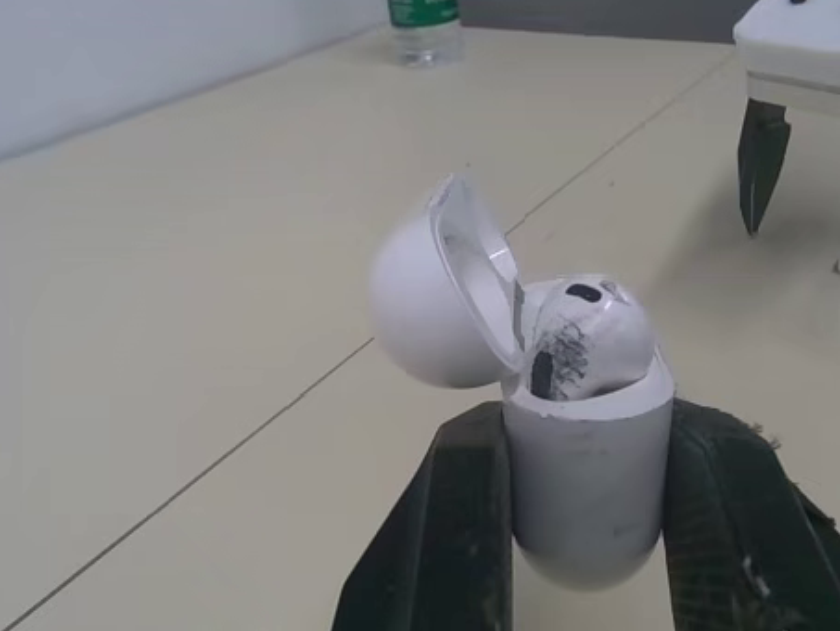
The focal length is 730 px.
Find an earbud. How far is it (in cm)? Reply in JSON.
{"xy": [592, 336], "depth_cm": 7.8}
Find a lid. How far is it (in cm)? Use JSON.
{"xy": [444, 290], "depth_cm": 7.6}
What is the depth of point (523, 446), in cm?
8.1
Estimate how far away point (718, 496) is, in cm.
6.9
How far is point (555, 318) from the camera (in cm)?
7.9
